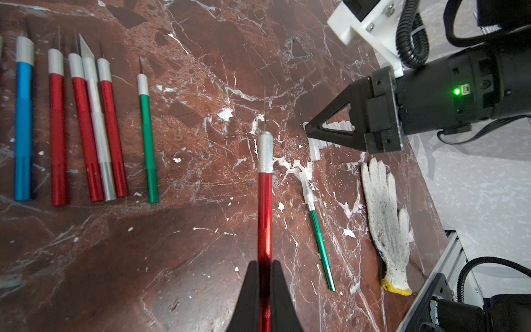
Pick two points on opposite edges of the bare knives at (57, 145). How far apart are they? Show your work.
Real size ≈ 13.1 cm
Endpoints: (55, 36), (59, 205)
Size in pixels = √((59 − 55)² + (205 − 36)²) = 169 px
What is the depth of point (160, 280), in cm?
14.7
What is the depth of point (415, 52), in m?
0.151
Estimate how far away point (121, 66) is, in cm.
17.3
